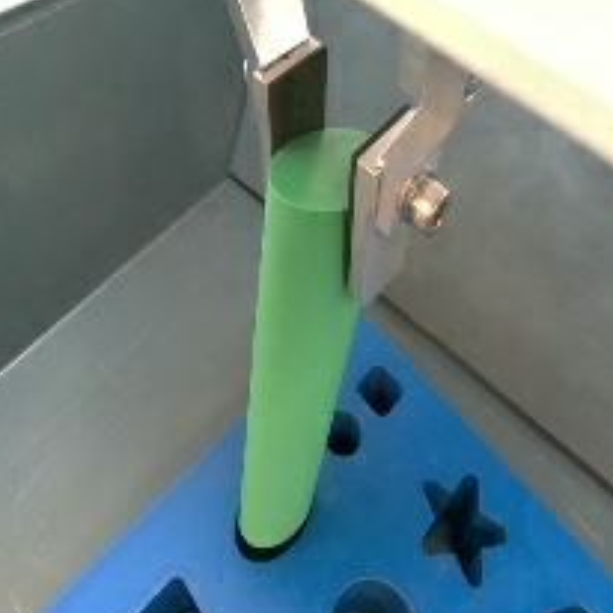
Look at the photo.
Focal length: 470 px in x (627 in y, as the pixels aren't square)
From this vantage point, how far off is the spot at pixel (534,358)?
About 12.7 in
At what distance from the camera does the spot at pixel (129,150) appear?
About 14.1 in
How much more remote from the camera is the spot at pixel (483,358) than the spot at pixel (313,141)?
About 7.6 in
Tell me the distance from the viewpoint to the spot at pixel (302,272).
About 5.2 in
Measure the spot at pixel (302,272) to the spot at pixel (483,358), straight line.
About 9.7 in
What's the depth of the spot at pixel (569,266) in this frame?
About 12.3 in
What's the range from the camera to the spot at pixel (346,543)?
About 9.1 in
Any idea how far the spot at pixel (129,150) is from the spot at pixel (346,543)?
About 10.7 in
